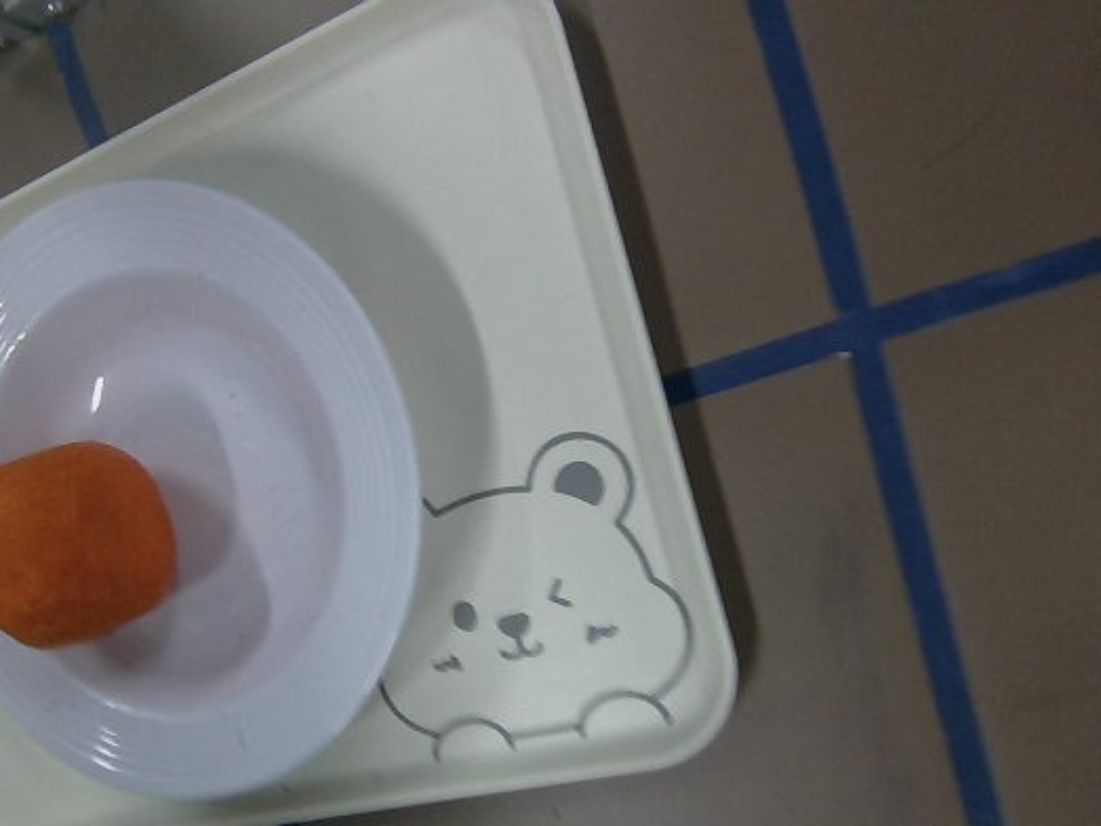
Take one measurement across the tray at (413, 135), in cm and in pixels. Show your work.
True size: about 26.3 cm
Edge pixels: (153, 119), (343, 812)
Size in the image = sqrt((343 - 153)^2 + (812 - 119)^2) = 719 px
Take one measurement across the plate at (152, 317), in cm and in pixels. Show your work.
True size: about 23.2 cm
Edge pixels: (170, 182), (170, 795)
Size in the image = 795 - 182 = 613 px
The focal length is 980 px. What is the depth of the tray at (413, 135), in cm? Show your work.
Depth = focal length * true size / size in the image = 980 * 26.3 / 719 = 35.8 cm
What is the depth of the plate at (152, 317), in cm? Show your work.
Depth = focal length * true size / size in the image = 980 * 23.2 / 613 = 37.1 cm
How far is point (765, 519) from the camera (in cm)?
29.8
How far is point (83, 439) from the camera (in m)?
0.396
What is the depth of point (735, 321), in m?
0.295
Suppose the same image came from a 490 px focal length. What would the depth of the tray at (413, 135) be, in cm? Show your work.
Depth = focal length * true size / size in the image = 490 * 26.3 / 719 = 17.9 cm
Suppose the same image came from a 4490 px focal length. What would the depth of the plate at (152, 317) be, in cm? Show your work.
Depth = focal length * true size / size in the image = 4490 * 23.2 / 613 = 169.9 cm
